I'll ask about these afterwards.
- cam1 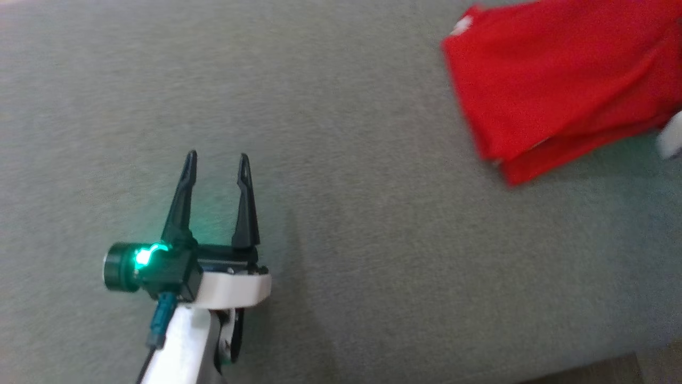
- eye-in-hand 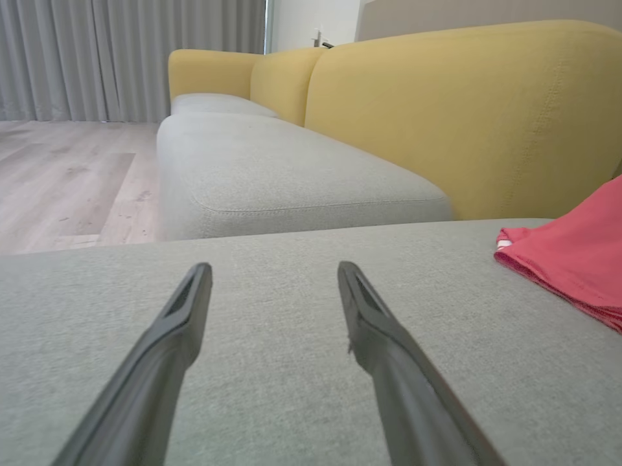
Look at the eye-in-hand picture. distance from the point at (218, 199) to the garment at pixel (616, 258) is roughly 45 centimeters
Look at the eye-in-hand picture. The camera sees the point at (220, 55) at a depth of 237 centimeters.
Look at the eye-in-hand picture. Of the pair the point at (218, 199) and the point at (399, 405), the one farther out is the point at (218, 199).
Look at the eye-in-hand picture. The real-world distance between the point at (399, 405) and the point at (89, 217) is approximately 132 centimeters.
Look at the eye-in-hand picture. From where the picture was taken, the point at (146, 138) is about 237 centimeters away.
